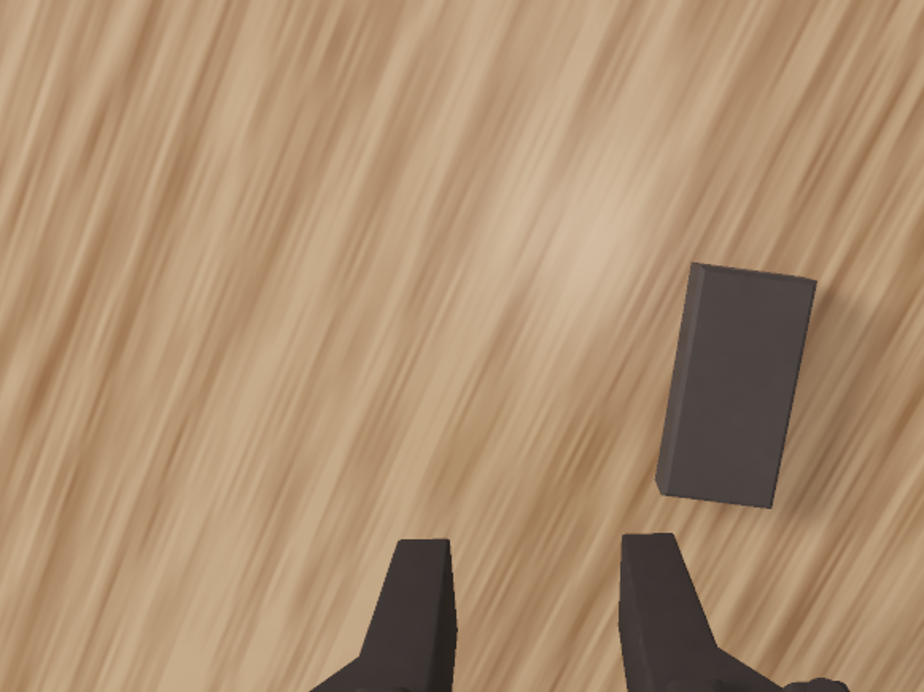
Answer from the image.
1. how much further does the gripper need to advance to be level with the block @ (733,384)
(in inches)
About 1.6 inches.
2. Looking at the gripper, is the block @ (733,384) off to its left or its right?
Right.
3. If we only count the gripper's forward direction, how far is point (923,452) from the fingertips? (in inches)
About 1.8 inches.
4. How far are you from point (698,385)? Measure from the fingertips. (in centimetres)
About 5.5 centimetres.
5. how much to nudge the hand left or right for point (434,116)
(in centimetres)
1.9 centimetres left.
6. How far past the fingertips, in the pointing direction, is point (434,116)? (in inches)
About 2.7 inches.
